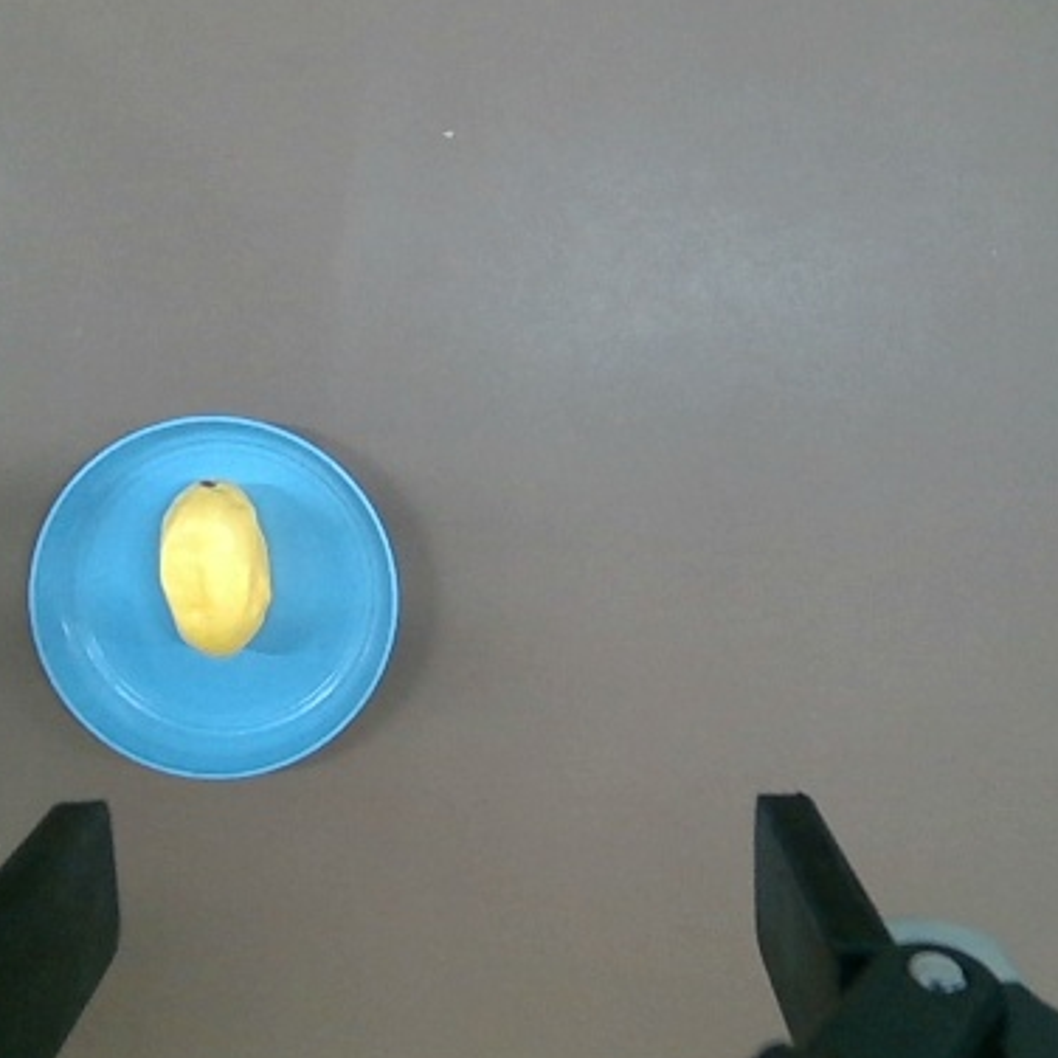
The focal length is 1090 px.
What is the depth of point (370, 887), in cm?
61.8
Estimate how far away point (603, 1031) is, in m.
0.627
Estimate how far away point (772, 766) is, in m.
0.622
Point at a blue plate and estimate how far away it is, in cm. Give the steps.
Location: (192, 713)
Opposite edges: (29, 597), (398, 597)
Apparent size = 398 − 29 = 369 px
Real size ≈ 19.8 cm
Distance = focal length × real size ÷ apparent size = 1090 × 19.8 ÷ 369 = 58.5 cm
